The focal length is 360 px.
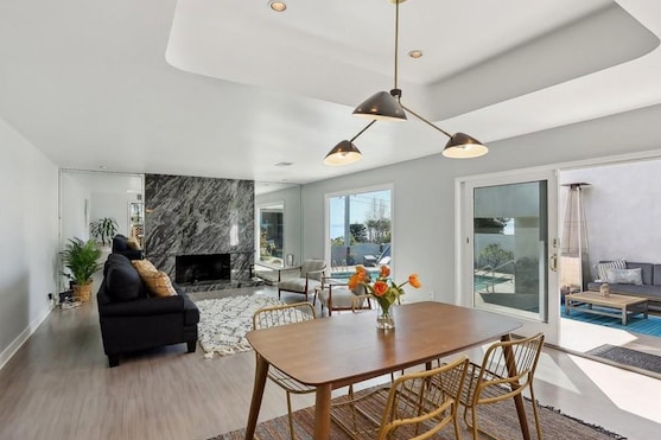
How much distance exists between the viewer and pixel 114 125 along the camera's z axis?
3.84 m

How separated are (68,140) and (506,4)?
4.92m

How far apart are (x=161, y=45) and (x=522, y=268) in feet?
13.8

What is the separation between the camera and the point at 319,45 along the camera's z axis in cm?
262

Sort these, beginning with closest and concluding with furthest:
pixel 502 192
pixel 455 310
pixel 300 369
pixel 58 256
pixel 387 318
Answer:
pixel 300 369
pixel 387 318
pixel 455 310
pixel 502 192
pixel 58 256

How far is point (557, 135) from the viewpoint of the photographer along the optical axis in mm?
3709

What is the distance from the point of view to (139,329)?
3.64 m

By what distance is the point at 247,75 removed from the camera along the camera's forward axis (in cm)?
260

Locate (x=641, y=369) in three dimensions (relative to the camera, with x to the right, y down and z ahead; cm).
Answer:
(291, 140, 319)

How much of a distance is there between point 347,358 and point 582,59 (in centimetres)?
248

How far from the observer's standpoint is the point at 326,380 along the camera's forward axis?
1437mm

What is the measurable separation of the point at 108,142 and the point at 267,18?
3.38 meters

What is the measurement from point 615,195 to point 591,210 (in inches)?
17.7

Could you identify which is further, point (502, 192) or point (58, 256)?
point (58, 256)

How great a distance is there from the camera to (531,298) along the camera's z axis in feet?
13.4

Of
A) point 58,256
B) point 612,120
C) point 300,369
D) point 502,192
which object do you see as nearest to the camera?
point 300,369

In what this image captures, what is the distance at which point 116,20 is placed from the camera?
185 centimetres

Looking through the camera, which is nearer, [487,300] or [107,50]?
[107,50]

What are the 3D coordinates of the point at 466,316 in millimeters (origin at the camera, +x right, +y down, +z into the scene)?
(966, 679, 2463)

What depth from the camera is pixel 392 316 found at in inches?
87.6

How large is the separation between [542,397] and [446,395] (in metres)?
1.64

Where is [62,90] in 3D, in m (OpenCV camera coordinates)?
(-2.07, -1.00, 2.85)

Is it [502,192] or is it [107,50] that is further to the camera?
[502,192]
